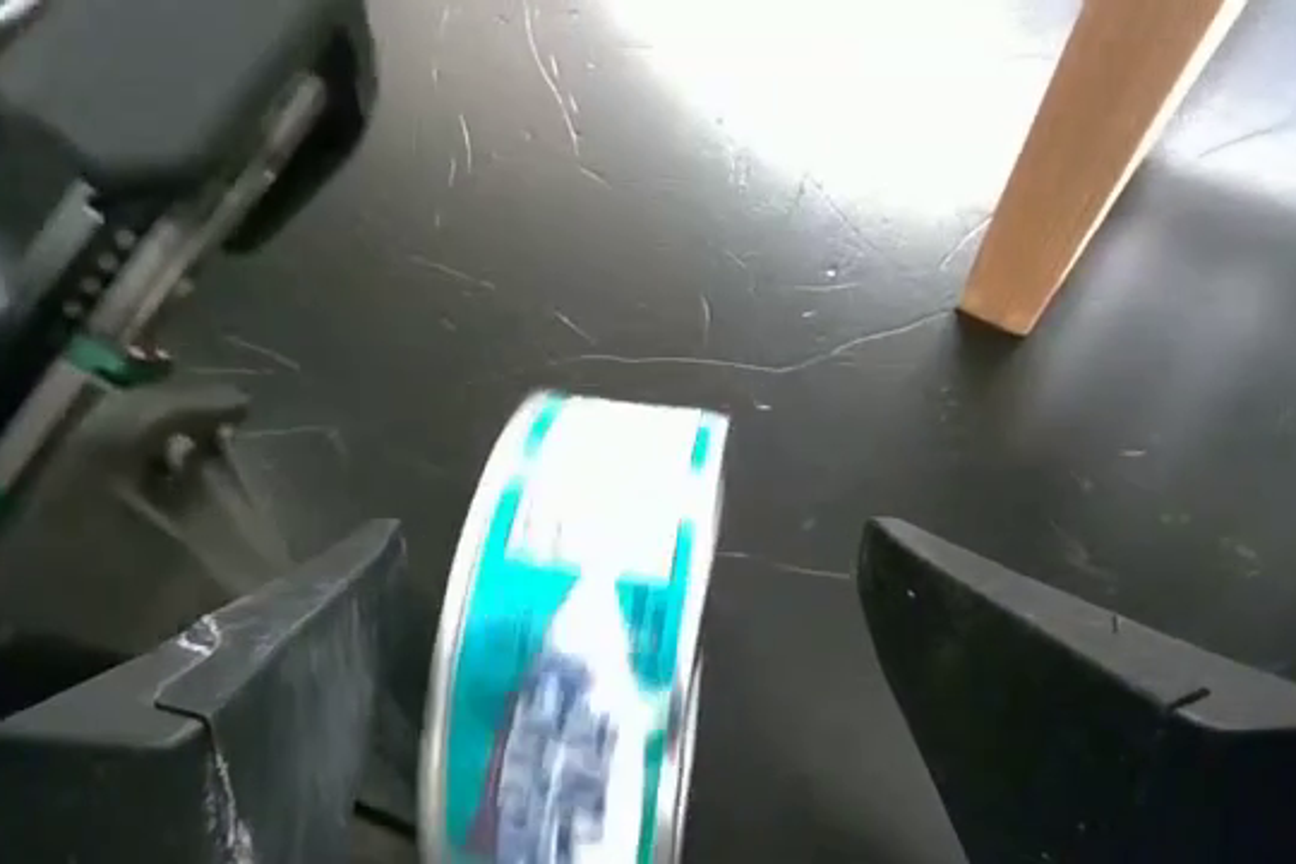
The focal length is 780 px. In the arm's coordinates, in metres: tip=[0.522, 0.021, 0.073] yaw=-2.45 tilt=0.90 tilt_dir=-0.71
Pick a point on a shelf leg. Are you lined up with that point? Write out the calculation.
Shelf leg: at (1086, 169)
Going straight down, the gripper lands at: (651, 556)
Offset right in the picture ~ 0.090 m
Offset up in the picture ~ 0.085 m
Picture right, in the arm's axes = (cos(yaw), sin(yaw)) = (cos(-2.45), sin(-2.45)) = (-0.770, -0.638)
Picture up, in the arm's axes = (-sin(yaw), cos(yaw)) = (0.638, -0.770)
Move = offset right * picture right + offset up * picture up = 0.090 * (-0.770, -0.638) + 0.085 * (0.638, -0.770) = (-0.015, -0.123) m
New position = tip + move = (0.522, 0.021) + (-0.015, -0.123) = (0.507, -0.102) m
Distance to move = sqrt((-0.015)**2 + (-0.123)**2) = 0.124 m
Lined up (within 0.02 m)? 0.124 >= 0.02, so no
